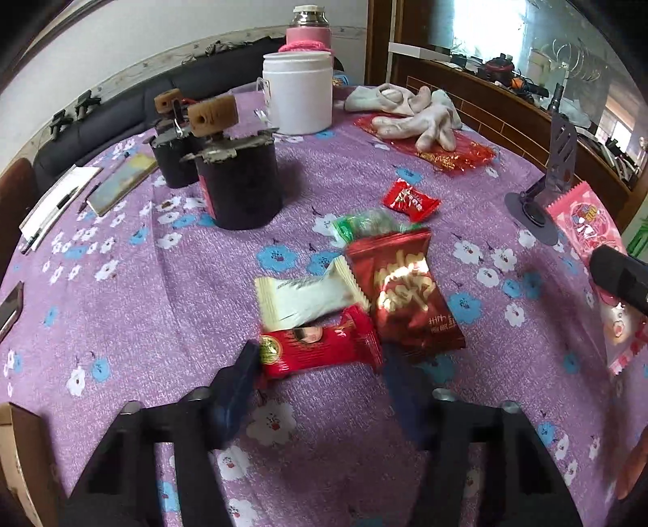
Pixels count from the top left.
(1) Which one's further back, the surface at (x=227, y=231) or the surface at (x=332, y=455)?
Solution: the surface at (x=227, y=231)
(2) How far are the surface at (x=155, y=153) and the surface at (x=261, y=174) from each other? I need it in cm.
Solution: 14.1 cm
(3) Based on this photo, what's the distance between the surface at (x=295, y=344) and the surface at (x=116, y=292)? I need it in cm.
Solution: 14.9 cm
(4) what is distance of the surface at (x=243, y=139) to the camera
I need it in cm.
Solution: 14.3 cm
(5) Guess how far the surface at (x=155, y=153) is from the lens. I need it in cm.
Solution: 18.3 cm
